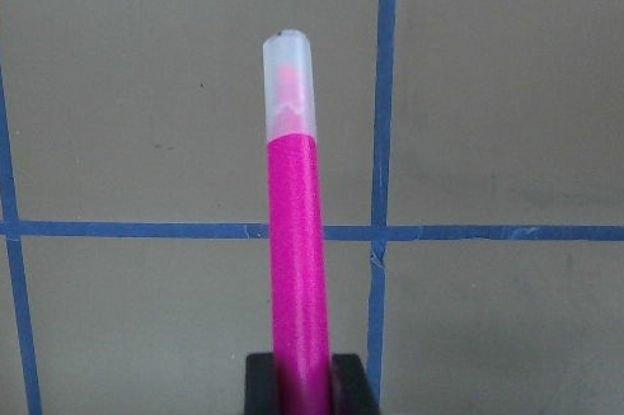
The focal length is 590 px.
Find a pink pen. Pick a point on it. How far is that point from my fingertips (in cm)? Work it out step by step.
Where the fingertips would meet: pixel (302, 390), depth ≈ 16.0 cm
Pink pen: pixel (298, 259), depth ≈ 15.7 cm
Forward = object depth - fingertip depth = 15.7 - 16.0 = -0.3 cm
Right of the fingertips ≈ -0.1 cm
Down from the fingertips ≈ -3.6 cm
Total distance = √(forward² + right² + down²) = √((-0.3)² + (-0.1)² + (-3.6)²) = 3.6 cm
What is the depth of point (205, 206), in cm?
37.9
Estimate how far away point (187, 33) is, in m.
0.353
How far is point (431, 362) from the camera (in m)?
0.397
